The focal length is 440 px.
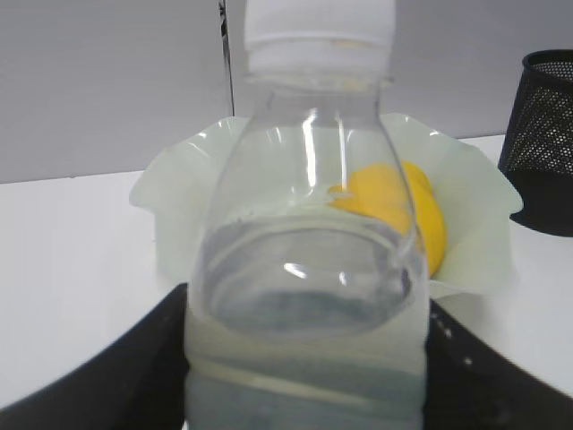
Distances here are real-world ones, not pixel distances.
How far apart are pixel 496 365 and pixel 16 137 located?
367 millimetres

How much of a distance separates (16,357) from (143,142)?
192mm

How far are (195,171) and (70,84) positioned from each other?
12.9cm

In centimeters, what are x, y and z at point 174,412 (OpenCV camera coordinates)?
(-2.4, 4.6, 9.6)

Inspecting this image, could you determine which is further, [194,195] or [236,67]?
[236,67]

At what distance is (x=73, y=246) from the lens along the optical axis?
289mm

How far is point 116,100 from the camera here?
0.342m

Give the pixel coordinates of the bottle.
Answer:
[304,270]

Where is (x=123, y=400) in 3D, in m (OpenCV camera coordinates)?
(-0.025, 0.031, 0.068)

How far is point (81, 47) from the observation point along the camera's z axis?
0.321 meters

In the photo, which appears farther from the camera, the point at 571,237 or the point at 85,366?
the point at 571,237

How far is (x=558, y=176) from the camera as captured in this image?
0.272 m

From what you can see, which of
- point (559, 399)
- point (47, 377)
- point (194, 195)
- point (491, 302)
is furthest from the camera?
point (194, 195)

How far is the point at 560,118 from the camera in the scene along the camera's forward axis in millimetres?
257

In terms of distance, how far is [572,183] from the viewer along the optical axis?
0.269 metres

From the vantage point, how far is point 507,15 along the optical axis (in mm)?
366

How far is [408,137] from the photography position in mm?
306

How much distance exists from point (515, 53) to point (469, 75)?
0.137 feet
